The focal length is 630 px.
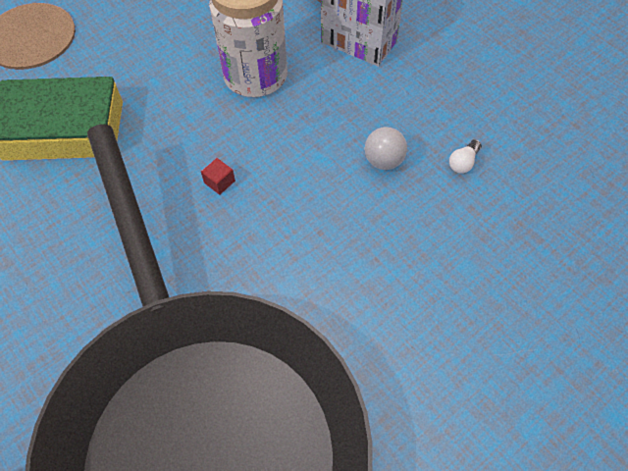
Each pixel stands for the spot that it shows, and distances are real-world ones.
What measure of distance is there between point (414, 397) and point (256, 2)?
1.183 feet

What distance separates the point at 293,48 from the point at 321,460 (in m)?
0.430

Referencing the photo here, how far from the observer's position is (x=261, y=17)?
56.9 centimetres

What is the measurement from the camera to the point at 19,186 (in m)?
0.604

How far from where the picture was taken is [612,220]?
578 mm

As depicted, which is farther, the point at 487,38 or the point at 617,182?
the point at 487,38

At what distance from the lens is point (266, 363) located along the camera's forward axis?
512 mm

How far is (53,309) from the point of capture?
0.542 metres

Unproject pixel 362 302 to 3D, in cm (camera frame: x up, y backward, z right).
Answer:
(-5.7, -54.2, 4.1)

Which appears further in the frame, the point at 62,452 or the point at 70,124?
the point at 70,124

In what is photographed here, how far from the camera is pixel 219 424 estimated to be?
489 millimetres

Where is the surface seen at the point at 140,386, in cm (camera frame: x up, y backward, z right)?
(-12.0, -50.4, -13.8)

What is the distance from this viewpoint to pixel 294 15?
2.345 feet

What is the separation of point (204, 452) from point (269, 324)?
10.8 centimetres

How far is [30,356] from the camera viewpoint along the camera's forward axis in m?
0.522

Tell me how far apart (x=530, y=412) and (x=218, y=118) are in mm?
398

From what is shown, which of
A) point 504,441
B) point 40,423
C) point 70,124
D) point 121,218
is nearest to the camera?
point 40,423

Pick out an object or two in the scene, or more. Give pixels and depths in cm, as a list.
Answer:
- ball (386, 148): 57.7 cm
- coaster (34, 35): 69.8 cm
